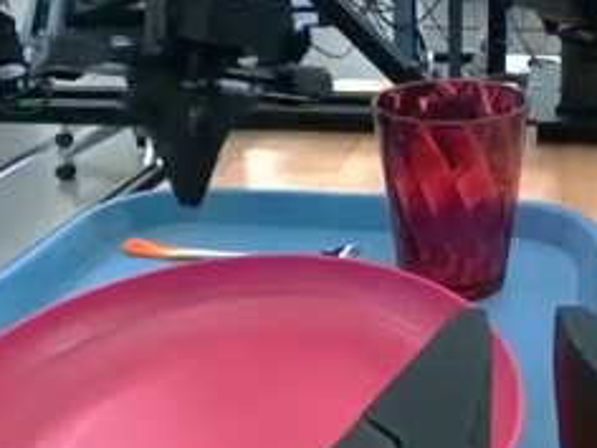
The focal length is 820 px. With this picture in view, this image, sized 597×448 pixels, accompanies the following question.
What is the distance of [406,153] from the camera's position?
450 millimetres

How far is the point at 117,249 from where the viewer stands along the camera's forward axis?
1.925ft

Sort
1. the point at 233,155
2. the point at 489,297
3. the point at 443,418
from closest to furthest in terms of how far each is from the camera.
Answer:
the point at 443,418
the point at 489,297
the point at 233,155

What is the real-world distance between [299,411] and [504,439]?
108 millimetres

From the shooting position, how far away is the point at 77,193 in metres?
3.071

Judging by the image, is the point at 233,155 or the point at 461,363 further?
the point at 233,155

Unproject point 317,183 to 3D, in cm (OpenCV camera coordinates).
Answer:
(1.8, -3.3, 67.7)

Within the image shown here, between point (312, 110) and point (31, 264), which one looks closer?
point (31, 264)

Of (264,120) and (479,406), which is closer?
(479,406)

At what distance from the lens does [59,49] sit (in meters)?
0.485

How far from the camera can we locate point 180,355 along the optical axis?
1.425 feet

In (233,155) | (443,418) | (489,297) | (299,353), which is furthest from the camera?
(233,155)

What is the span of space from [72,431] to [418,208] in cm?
20.7

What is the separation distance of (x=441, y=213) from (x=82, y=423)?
20.9cm

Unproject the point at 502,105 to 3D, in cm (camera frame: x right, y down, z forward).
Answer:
(12.2, -7.1, 48.1)

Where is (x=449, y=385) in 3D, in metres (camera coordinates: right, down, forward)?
(0.015, 0.016, 0.080)

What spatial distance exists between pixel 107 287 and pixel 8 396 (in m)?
0.075

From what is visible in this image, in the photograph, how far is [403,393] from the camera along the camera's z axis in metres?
0.079

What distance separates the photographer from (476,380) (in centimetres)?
8.1

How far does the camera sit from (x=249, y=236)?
23.17 inches

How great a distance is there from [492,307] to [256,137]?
0.378 m

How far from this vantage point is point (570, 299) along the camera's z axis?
466mm

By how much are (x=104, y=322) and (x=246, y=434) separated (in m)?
0.107
